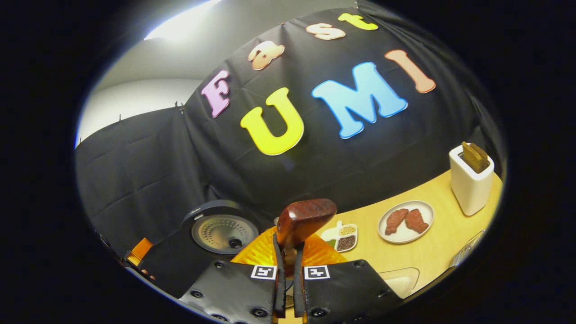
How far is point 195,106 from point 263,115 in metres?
0.758

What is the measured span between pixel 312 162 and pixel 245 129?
441 millimetres

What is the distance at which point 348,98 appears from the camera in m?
0.546

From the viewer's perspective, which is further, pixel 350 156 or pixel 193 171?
pixel 193 171

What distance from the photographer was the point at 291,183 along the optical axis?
0.771 m

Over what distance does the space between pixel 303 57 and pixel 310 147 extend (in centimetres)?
57.2

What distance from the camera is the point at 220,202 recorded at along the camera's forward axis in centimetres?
31.6

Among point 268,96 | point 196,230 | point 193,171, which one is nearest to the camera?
point 196,230

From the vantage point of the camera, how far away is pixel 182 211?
2.403ft

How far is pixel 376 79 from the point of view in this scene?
1.494 feet

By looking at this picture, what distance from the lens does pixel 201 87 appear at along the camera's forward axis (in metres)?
0.901

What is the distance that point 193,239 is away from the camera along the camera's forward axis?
29.6 cm

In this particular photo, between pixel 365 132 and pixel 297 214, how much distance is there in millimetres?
623

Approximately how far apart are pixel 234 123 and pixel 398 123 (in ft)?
2.940

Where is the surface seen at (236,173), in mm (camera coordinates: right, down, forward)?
(-342, 60, 890)

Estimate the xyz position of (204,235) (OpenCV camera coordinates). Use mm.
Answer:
(-244, 232, 318)

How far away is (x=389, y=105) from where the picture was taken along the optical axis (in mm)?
474

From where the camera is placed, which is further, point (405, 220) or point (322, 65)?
point (322, 65)

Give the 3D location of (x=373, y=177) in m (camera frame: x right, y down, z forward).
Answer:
(0.398, 0.070, 0.594)

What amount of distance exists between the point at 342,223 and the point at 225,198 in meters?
0.808

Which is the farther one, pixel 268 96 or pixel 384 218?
pixel 268 96

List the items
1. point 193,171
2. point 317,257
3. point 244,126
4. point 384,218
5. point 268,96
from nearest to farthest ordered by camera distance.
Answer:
point 317,257, point 384,218, point 268,96, point 244,126, point 193,171

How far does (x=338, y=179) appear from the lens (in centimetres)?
66.6
